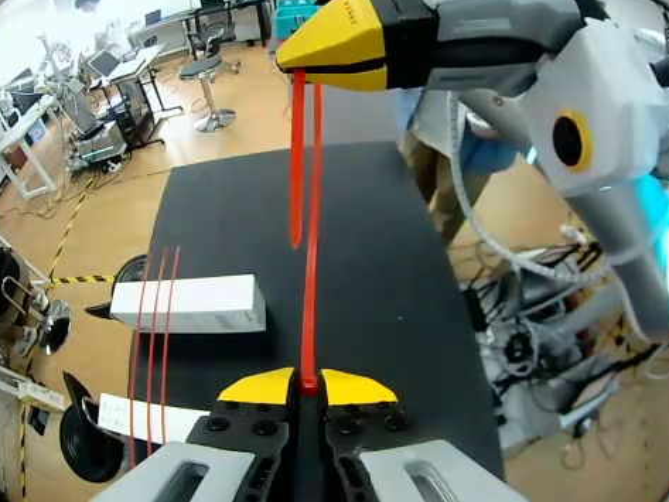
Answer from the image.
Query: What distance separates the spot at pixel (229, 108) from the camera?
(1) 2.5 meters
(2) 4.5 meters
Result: (1)
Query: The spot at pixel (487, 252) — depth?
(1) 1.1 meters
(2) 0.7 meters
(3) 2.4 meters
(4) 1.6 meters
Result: (4)
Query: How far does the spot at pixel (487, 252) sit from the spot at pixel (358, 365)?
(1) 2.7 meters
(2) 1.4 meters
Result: (2)
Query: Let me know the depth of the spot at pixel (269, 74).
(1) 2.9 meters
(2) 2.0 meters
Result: (1)
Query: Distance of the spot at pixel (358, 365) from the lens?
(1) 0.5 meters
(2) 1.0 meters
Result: (1)
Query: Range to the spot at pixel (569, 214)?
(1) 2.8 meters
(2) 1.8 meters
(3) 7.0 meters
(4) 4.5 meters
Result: (2)
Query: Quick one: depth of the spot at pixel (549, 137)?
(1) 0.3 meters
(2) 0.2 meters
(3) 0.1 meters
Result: (3)
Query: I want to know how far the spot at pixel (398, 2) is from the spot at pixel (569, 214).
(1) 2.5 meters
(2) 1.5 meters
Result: (1)
